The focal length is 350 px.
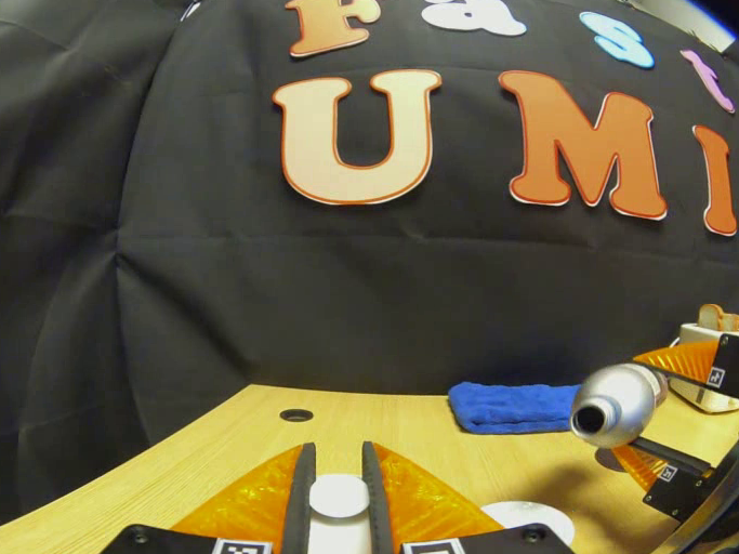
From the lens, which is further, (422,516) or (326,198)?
(326,198)

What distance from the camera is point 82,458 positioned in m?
0.38

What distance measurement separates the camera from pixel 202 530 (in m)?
0.06

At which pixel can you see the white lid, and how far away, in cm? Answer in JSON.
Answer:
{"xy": [339, 497], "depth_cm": 9.3}

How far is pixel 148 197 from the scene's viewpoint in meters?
0.59

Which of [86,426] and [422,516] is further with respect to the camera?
[86,426]

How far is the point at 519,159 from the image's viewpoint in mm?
576

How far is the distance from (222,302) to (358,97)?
543 millimetres

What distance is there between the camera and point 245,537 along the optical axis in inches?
2.49

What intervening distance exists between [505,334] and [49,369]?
0.82 metres

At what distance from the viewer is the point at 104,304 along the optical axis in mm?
525

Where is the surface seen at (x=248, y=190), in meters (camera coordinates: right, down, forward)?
(-0.234, -0.197, 0.636)

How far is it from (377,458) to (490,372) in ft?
1.90

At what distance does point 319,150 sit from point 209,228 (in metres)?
0.28

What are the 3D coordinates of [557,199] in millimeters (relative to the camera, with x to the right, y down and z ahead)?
(353, -168, 567)

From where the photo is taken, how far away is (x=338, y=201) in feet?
2.08

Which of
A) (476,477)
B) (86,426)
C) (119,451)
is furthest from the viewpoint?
(119,451)

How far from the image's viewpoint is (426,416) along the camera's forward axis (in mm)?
560
